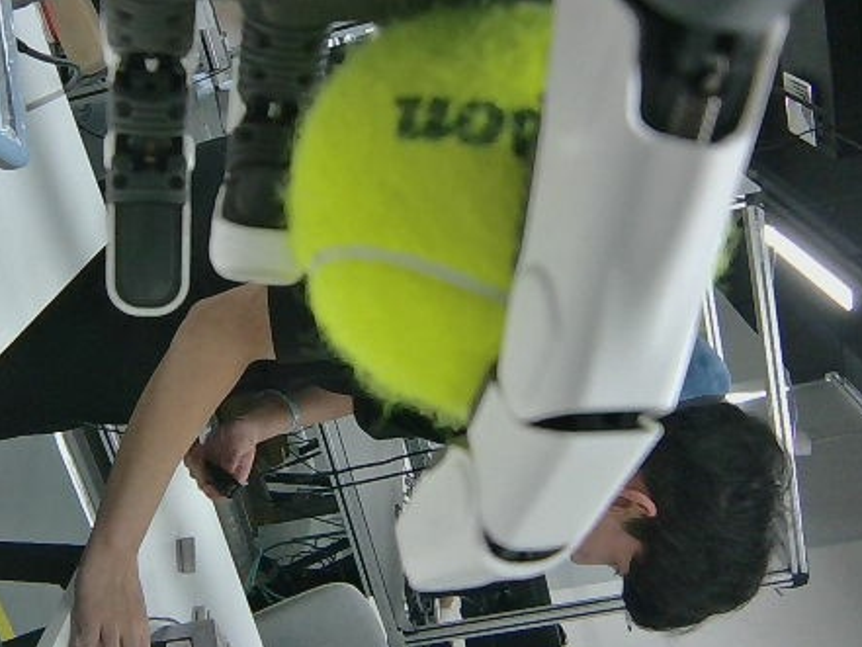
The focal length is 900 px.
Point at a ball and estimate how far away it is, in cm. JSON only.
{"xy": [440, 200], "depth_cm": 10.4}
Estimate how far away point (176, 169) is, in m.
0.18
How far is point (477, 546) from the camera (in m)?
0.11
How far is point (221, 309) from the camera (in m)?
1.01
